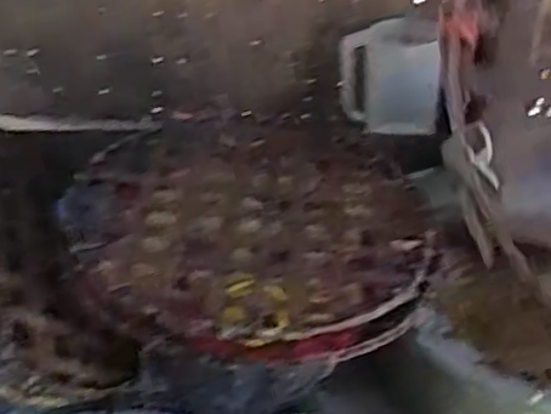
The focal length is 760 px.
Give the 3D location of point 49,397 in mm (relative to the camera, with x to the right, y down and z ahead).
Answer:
(-228, 192, 755)

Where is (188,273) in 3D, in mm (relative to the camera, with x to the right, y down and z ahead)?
(-84, 64, 733)

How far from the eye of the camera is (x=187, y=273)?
2.406 ft

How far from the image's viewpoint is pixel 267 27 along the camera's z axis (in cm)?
112.9

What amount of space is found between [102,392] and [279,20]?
0.60m

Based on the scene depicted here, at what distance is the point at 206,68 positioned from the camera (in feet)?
3.80

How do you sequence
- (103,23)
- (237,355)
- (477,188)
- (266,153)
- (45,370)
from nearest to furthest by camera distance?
(477,188) < (237,355) < (45,370) < (266,153) < (103,23)

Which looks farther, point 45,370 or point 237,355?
point 45,370

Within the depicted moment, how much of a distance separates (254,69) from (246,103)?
0.173 feet

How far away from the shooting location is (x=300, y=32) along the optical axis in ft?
3.71

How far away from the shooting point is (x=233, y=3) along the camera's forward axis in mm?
1110

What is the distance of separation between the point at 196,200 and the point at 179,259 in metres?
0.10

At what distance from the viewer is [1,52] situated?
3.728 feet

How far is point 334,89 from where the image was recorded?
1.16 metres

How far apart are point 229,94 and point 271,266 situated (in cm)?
48.7

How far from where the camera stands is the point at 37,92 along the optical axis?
1.18m

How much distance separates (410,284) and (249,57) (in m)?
0.55

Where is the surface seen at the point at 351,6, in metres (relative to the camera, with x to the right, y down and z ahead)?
(0.109, -0.290, 1.123)

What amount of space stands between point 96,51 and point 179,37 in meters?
0.13

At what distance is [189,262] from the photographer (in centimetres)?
73.4

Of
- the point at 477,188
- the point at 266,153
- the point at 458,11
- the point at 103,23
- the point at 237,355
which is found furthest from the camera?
the point at 103,23

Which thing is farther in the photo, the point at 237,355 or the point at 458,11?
the point at 237,355

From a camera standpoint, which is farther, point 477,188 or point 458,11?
point 458,11
